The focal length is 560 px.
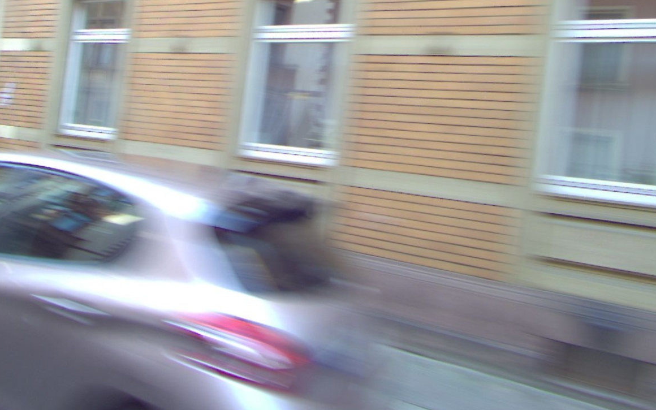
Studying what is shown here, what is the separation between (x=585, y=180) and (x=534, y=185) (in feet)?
1.47

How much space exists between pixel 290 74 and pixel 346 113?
1277 mm

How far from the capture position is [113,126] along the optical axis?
765cm

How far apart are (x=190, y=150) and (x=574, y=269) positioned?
4049 millimetres

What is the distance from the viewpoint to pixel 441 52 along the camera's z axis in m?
5.31

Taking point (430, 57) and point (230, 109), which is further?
point (230, 109)

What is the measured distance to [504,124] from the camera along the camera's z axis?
515 centimetres

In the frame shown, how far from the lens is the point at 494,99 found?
517 cm

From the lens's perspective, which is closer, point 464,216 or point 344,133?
point 464,216

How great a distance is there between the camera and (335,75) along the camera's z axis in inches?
252

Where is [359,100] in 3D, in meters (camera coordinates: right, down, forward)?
(0.30, -1.01, 5.63)

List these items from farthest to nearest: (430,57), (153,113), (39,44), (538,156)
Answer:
1. (39,44)
2. (153,113)
3. (430,57)
4. (538,156)

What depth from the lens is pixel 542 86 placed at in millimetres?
5032

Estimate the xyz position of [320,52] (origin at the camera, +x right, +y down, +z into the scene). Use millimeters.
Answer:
(-95, -1699, 6419)

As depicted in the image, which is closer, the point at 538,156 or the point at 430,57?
the point at 538,156

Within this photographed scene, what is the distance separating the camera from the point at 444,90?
17.4 feet

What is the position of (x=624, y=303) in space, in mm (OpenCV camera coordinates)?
(2285, 726, 4797)

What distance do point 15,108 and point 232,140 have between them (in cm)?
387

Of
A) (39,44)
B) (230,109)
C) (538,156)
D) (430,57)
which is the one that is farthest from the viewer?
(39,44)

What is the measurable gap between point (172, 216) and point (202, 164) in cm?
422

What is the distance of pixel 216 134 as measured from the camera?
20.5 feet

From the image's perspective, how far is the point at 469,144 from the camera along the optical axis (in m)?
5.25

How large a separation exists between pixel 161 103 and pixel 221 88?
35.7 inches
